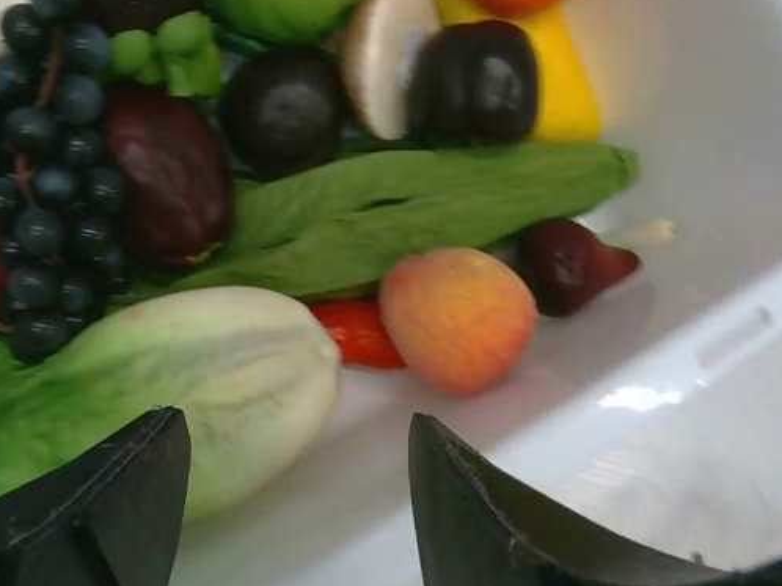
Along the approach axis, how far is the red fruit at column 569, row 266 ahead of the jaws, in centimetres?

15.1

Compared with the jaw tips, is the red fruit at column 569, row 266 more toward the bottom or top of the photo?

top

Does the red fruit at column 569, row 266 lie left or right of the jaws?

right

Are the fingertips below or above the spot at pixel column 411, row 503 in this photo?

above

